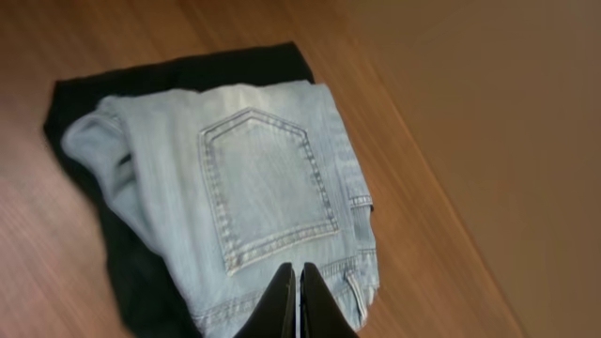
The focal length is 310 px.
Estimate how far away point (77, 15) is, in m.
0.287
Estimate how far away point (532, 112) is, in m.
0.392
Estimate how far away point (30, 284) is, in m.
0.221
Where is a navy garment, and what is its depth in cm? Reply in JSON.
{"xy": [261, 66], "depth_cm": 36.3}
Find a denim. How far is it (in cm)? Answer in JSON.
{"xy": [228, 174], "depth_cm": 25.4}
